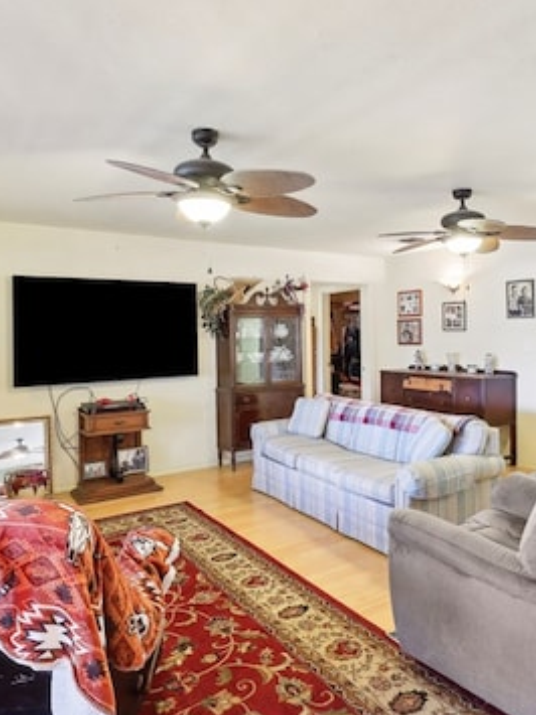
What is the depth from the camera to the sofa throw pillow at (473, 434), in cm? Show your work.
Opposite edges: (452, 443), (496, 443)
Real size parallel to the image plane ≈ 29.9 cm
Apparent size = 496 - 452 = 44 px
Focal length ≈ 540 px
Distance from the camera = focal length * real size / apparent size = 540 * 29.9 / 44 = 367.0 cm
